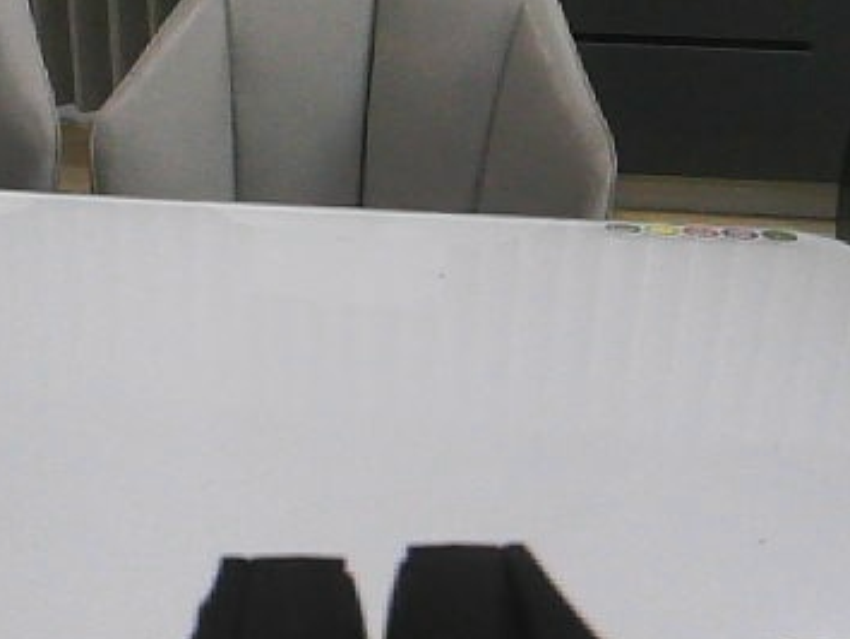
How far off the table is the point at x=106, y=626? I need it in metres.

0.000 meters.

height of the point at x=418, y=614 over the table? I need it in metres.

0.203 meters.

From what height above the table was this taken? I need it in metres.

0.268 meters.

